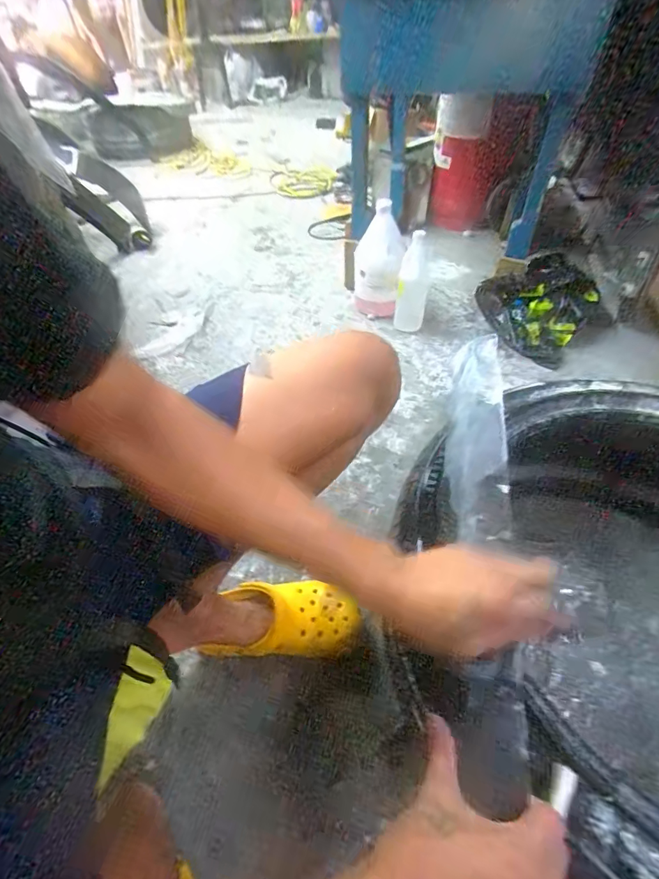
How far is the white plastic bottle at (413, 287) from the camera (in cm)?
122.1
